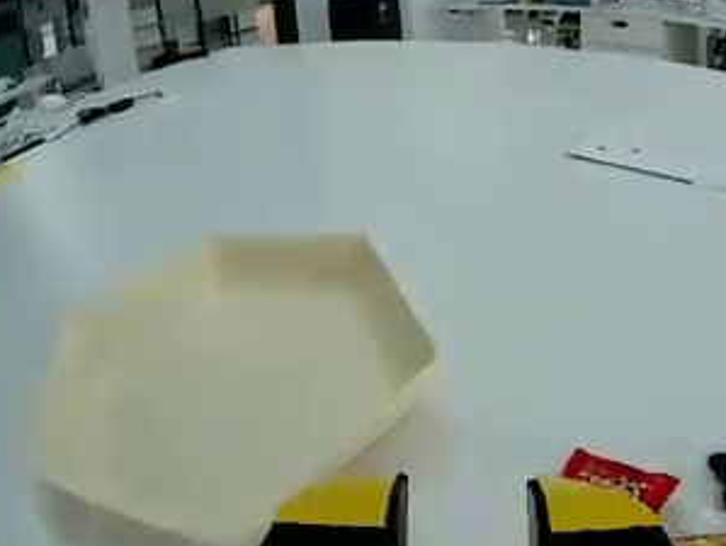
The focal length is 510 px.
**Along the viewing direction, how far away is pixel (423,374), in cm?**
20 centimetres

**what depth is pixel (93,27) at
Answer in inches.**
208 inches

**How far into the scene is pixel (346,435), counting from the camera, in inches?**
8 inches

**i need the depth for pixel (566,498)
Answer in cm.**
9 centimetres

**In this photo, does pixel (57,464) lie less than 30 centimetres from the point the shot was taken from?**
Yes

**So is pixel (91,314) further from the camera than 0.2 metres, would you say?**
Yes

